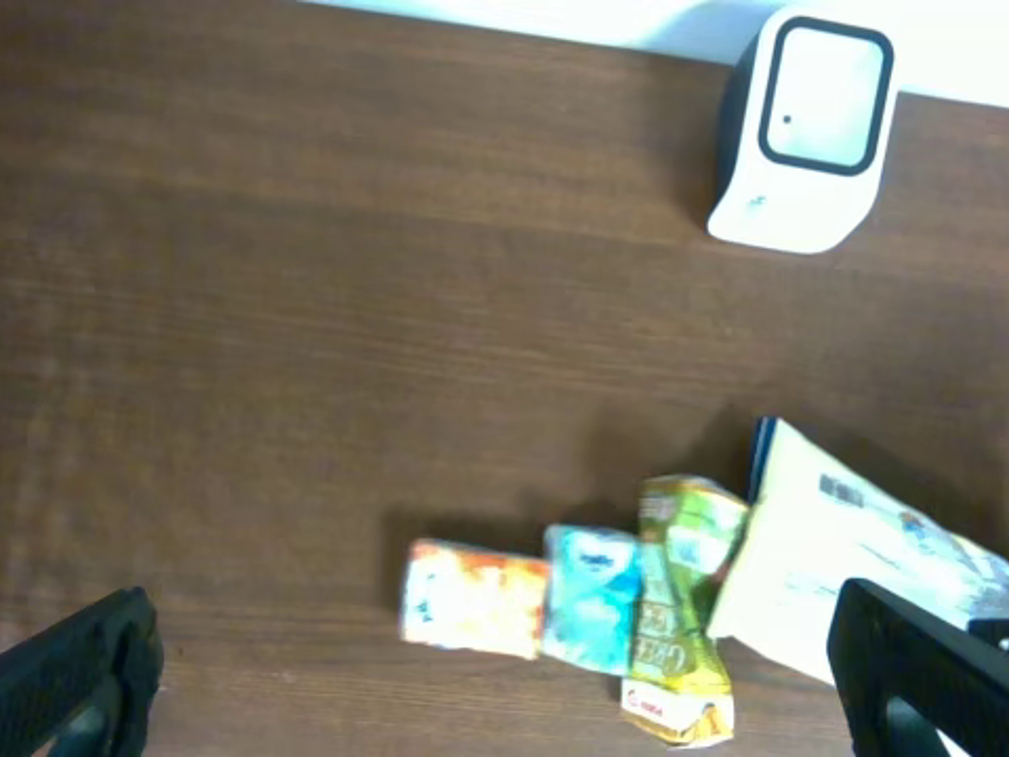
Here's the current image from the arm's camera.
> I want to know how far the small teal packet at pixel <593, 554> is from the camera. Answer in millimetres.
373 millimetres
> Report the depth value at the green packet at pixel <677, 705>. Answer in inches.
13.5 inches
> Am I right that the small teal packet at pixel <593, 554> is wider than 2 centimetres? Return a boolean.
True
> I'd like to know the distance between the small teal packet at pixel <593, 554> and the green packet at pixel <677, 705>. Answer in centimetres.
8.5 centimetres
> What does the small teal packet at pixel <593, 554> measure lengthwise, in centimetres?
7.4 centimetres
